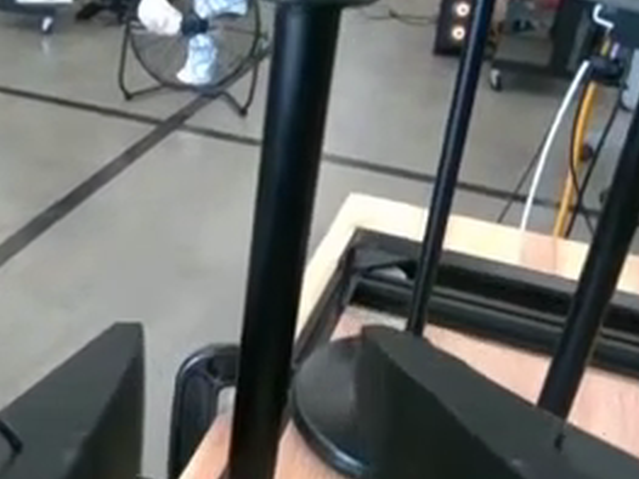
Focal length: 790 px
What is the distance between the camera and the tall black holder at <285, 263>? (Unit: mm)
Roughly 92 mm
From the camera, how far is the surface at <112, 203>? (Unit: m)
Roughly 2.415 m
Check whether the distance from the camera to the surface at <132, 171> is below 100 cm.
No
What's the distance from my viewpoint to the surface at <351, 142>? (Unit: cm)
Roughly 310.1 cm
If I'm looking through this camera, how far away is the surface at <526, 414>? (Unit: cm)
Roughly 8.2 cm
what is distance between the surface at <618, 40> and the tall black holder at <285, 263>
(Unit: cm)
Roughly 103.0 cm
